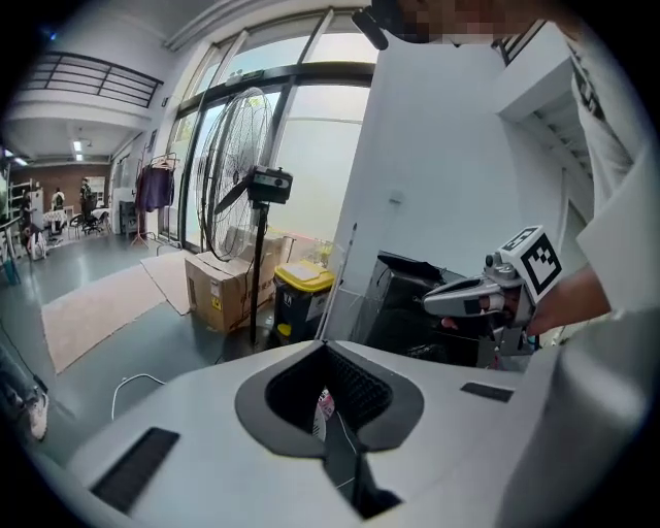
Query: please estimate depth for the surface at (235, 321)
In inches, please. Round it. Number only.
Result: 41
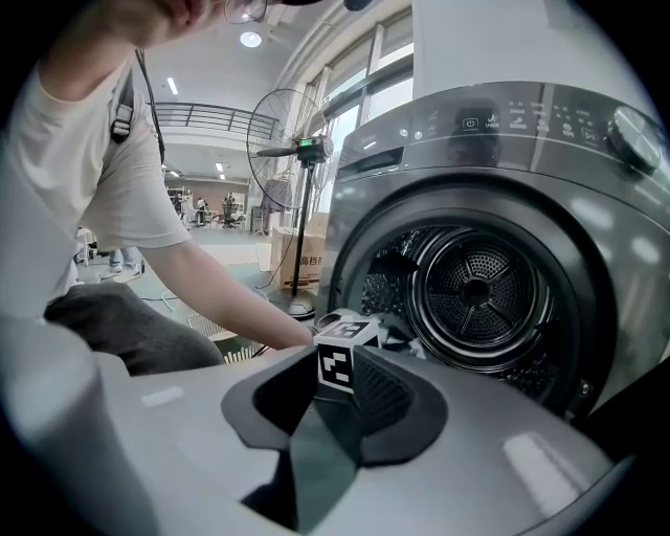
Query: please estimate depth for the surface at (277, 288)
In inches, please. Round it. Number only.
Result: 51
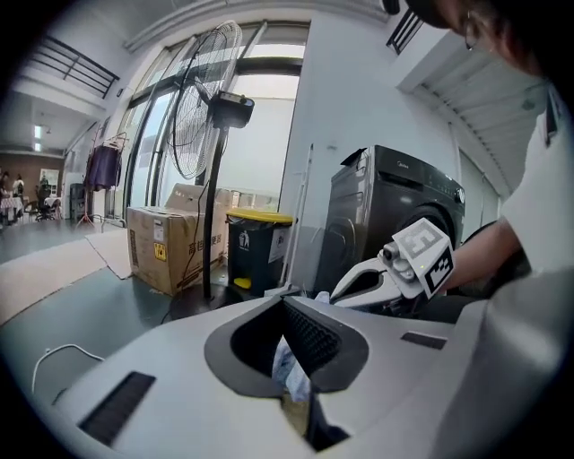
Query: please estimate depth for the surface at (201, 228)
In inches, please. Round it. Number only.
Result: 32
